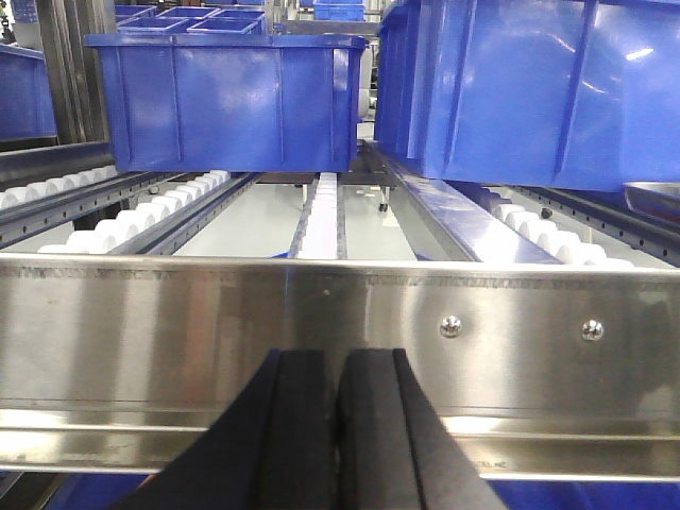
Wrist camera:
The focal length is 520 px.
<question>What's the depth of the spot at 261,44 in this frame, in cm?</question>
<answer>63 cm</answer>
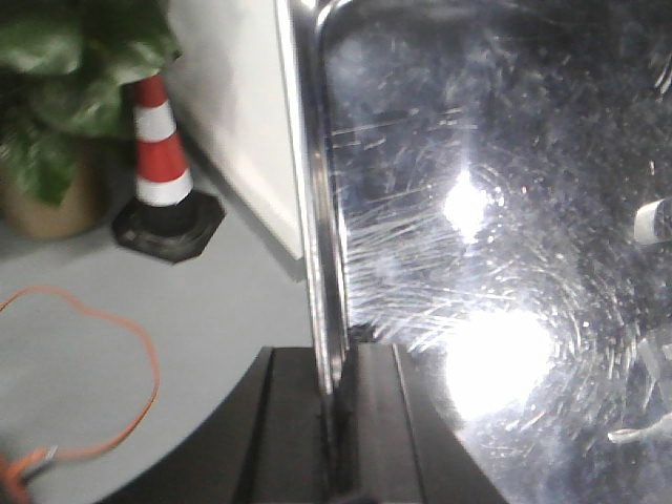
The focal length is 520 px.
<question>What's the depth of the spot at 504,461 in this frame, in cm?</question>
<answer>15 cm</answer>
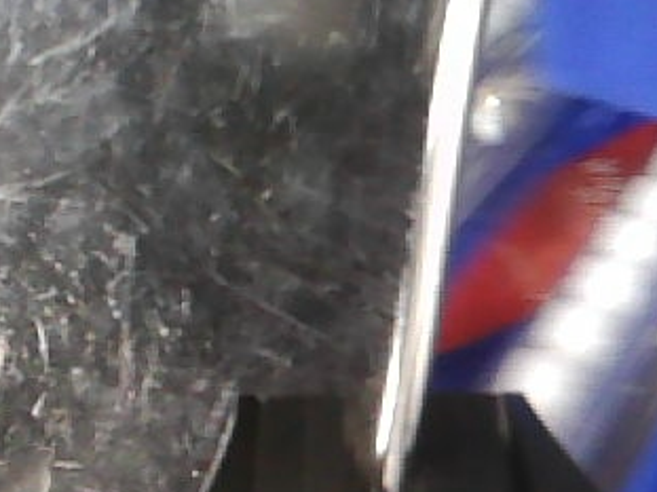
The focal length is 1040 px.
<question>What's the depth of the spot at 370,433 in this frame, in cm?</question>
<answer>12 cm</answer>
